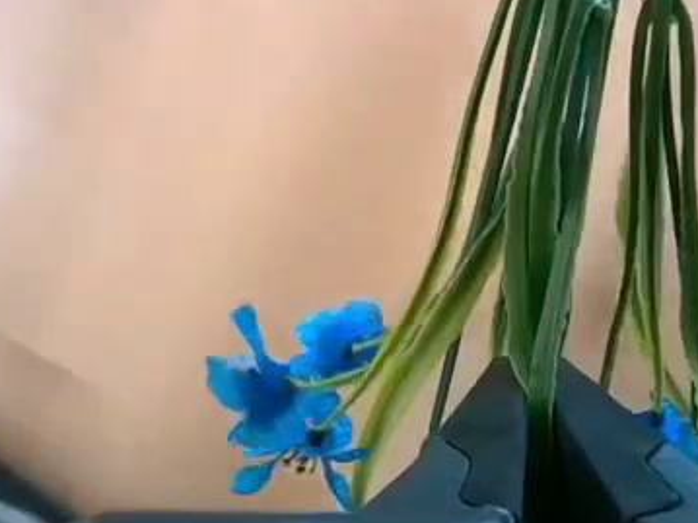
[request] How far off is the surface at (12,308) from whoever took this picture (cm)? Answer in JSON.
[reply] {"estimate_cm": 33.1}
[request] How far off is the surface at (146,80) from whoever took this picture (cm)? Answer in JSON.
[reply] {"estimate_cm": 29.6}
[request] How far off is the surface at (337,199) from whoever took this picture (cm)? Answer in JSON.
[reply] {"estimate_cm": 26.3}
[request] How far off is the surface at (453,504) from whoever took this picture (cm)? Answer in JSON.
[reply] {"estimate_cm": 5.9}
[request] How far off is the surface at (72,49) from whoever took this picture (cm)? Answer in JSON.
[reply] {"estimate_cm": 31.1}
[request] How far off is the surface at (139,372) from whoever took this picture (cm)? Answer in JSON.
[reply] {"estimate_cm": 30.5}
